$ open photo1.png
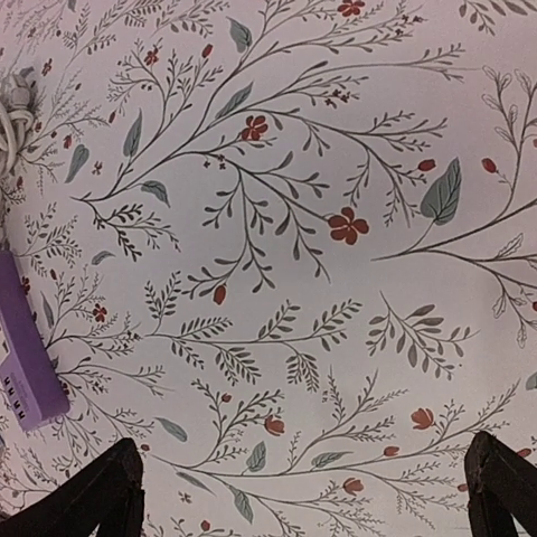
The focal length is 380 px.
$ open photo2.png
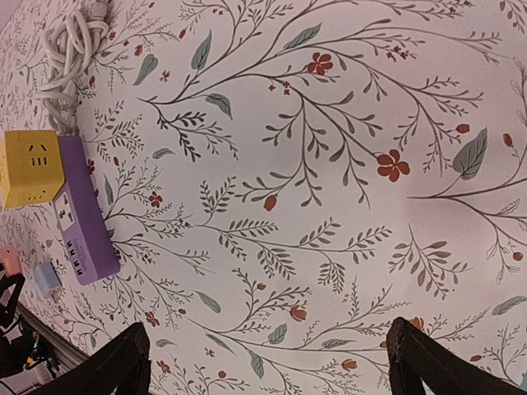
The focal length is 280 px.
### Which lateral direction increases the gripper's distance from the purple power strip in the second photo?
right

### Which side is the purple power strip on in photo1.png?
left

